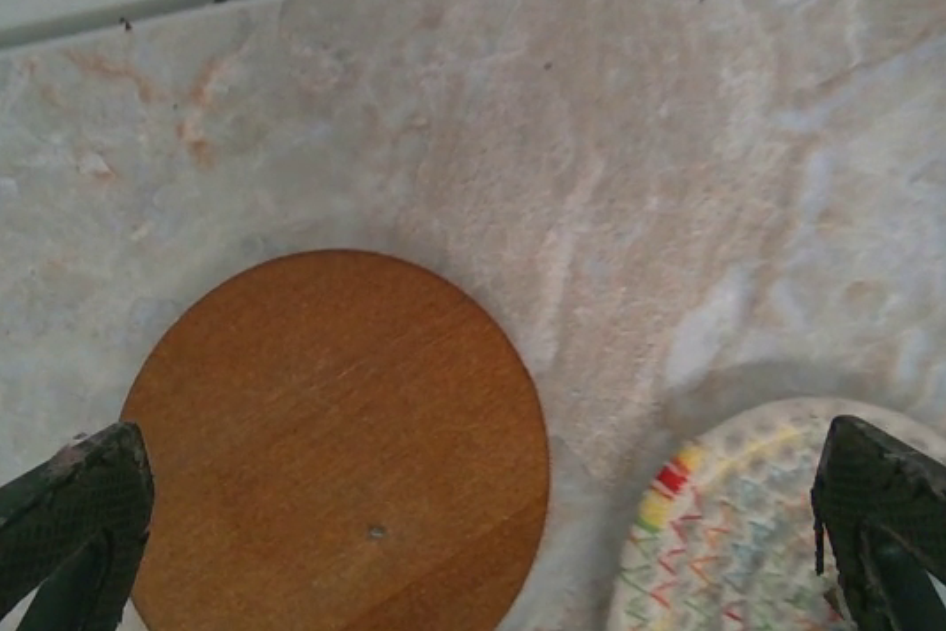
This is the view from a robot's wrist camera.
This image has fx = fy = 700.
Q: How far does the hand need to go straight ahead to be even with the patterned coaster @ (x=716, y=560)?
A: 4.0 cm
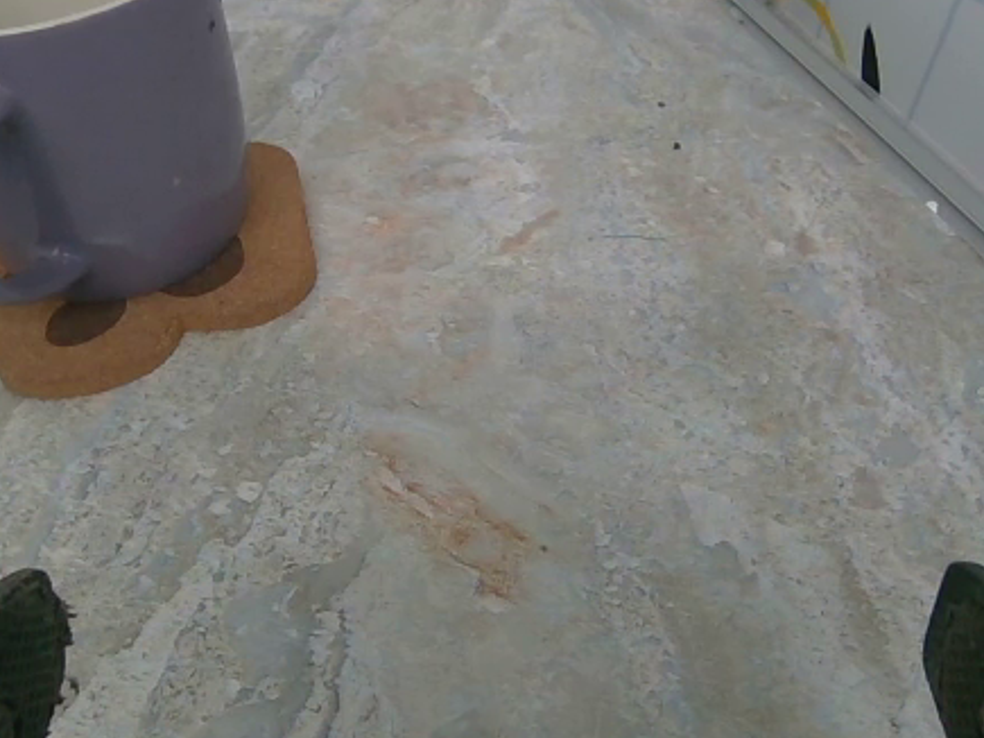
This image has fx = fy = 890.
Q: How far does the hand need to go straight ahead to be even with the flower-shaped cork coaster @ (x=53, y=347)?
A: 14.0 cm
